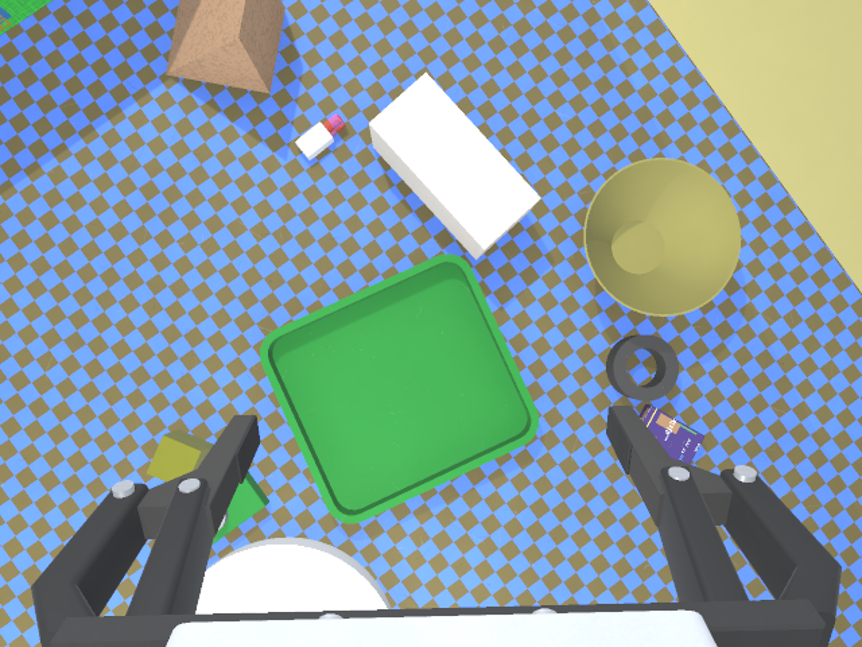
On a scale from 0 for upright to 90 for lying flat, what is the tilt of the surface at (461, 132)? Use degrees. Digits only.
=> 90
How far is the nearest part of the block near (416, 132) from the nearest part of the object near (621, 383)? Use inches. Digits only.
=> 5.1
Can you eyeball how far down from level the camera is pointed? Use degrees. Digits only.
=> 87
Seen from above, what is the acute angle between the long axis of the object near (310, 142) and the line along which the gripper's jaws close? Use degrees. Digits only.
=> 38
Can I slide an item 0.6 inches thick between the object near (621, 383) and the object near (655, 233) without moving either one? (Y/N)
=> Y
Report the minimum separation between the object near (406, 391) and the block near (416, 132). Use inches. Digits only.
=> 0.4
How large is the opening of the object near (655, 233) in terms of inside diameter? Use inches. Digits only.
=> 4.6
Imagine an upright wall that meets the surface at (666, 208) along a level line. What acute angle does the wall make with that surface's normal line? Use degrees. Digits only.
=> 50
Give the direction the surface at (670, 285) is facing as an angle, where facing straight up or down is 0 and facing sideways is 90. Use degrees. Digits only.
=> 51
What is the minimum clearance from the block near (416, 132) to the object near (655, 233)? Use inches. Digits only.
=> 1.5
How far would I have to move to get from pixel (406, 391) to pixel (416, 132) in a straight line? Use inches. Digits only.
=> 8.0
